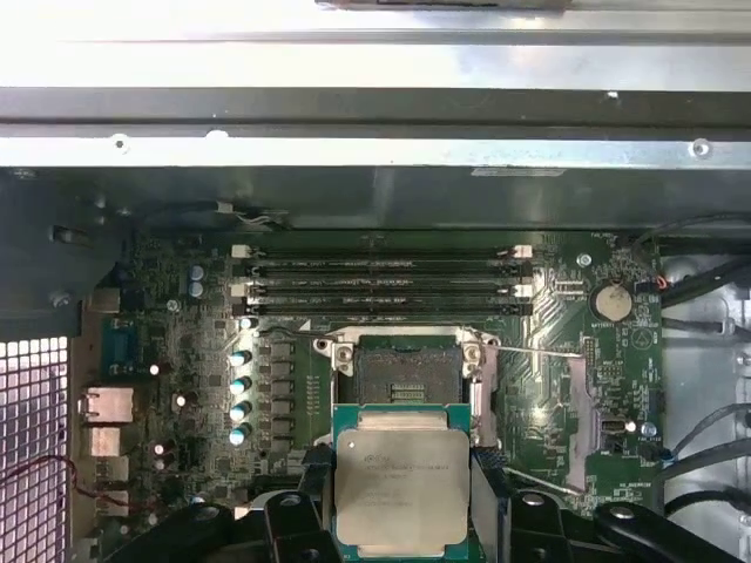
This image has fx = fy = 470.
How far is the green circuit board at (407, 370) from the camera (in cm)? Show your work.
True span ~ 30.7 cm
Edges: (102, 367), (661, 374)
Apparent span = sqrt((661 - 102)**2 + (374 - 367)**2) = 559 px
Distance from the camera = focal length * true span / apparent span = 470 * 30.7 / 559 = 25.8 cm
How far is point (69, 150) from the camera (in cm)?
10.9
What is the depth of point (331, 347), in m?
0.254
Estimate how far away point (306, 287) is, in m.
0.257
